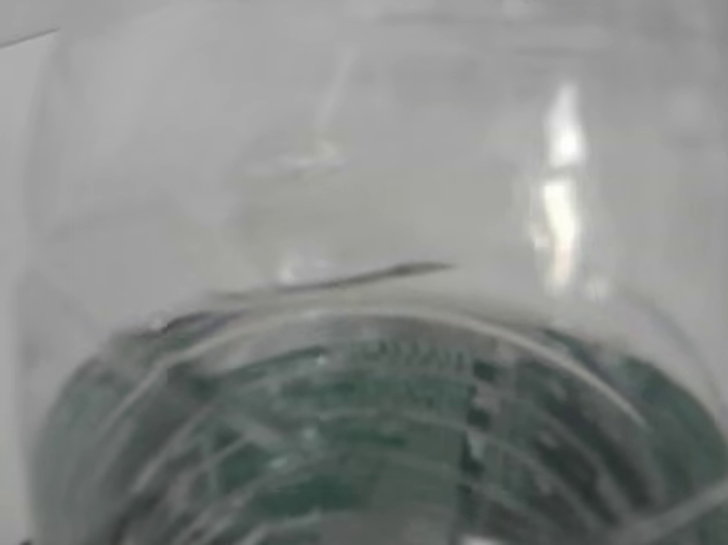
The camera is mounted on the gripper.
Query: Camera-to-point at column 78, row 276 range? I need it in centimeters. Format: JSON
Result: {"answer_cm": 29.5}
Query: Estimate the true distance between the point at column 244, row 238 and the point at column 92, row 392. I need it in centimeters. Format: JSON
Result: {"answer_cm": 10.0}
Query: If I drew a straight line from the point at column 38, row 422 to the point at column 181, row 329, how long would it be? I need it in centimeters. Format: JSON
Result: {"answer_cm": 4.9}
